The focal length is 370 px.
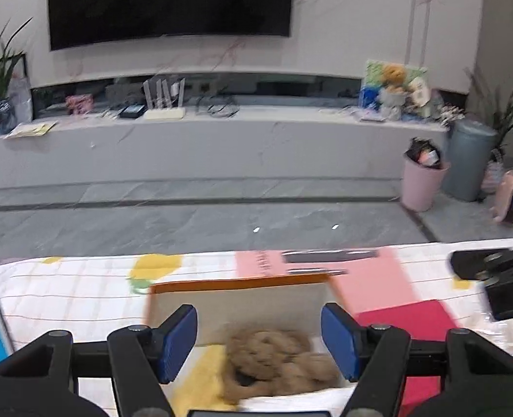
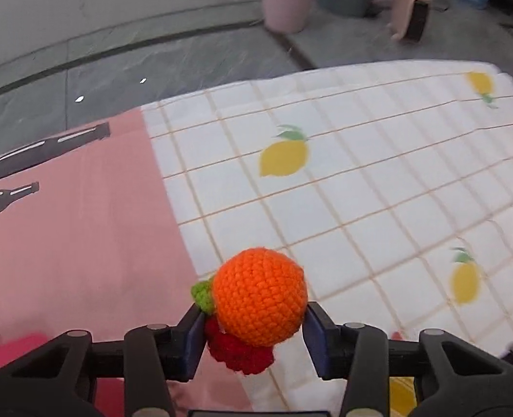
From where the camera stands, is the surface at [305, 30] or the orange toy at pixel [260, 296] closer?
orange toy at pixel [260, 296]
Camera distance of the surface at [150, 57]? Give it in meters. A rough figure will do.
1.1
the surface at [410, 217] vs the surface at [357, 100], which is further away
surface at [357, 100]
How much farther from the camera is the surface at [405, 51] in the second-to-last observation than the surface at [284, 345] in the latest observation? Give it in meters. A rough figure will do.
1.5
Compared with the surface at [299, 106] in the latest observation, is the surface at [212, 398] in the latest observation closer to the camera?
yes
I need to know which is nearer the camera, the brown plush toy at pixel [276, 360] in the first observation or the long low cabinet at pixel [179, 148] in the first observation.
brown plush toy
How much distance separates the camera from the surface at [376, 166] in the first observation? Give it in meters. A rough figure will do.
1.8
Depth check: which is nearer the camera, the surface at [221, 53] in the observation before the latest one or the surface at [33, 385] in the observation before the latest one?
surface at [33, 385] in the observation before the latest one
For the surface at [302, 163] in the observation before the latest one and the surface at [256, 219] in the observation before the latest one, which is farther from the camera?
surface at [302, 163] in the observation before the latest one
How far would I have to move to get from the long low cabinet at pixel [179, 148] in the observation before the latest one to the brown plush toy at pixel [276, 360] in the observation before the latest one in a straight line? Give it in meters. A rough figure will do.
1.4
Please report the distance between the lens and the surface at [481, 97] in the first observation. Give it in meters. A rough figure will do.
1.9
